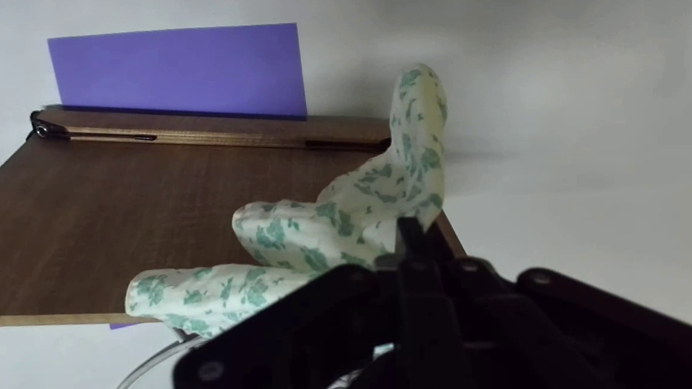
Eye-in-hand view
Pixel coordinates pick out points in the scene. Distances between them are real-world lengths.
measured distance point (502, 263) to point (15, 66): 62.8 cm
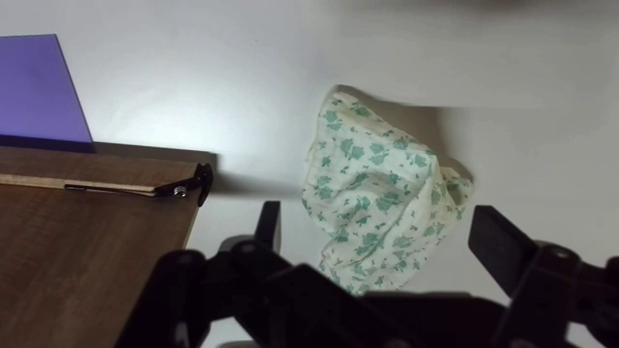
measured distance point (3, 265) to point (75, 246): 5.1 cm
